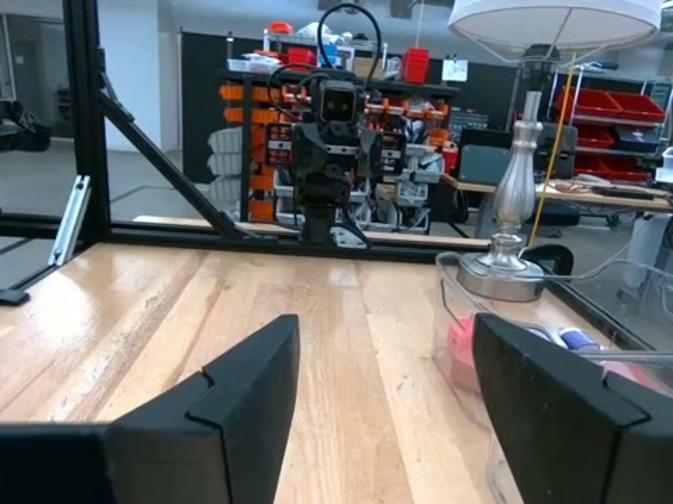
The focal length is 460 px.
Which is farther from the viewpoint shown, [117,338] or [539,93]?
[539,93]

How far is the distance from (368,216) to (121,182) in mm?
2587

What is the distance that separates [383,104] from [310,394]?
2039 millimetres

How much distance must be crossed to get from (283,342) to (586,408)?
5.2cm

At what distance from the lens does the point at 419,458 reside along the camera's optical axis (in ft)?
1.11

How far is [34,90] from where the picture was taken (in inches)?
190.94

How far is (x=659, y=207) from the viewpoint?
86.98 inches

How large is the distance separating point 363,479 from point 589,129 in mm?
3837

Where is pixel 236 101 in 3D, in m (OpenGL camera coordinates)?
(-0.571, 0.858, -2.582)

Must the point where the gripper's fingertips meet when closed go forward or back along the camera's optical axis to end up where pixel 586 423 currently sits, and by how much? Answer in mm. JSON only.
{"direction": "back", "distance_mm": 45}

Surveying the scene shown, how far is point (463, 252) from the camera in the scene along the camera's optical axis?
0.82m

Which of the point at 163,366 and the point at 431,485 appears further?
the point at 163,366

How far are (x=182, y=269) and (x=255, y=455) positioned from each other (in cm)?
61.7

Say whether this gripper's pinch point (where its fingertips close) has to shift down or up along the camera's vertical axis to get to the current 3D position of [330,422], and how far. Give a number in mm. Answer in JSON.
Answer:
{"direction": "down", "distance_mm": 120}

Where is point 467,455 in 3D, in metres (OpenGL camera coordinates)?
(0.101, -0.157, -0.346)

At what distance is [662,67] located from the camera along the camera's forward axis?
4071 millimetres

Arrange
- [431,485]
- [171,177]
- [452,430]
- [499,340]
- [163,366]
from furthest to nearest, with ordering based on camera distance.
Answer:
1. [171,177]
2. [163,366]
3. [452,430]
4. [431,485]
5. [499,340]

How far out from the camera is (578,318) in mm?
601

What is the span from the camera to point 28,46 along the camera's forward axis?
474.8 cm

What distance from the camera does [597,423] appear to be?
0.06 meters

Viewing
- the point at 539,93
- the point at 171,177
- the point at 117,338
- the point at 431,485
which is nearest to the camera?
the point at 431,485

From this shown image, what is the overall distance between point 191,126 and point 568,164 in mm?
2715

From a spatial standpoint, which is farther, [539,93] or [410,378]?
[539,93]

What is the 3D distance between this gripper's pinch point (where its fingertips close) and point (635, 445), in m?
0.06

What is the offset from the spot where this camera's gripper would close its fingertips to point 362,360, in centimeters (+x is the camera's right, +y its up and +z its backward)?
(1.5, -9.2, -35.3)

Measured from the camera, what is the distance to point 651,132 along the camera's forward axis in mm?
3404

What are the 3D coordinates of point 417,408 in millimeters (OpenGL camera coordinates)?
(71, -138, -397)
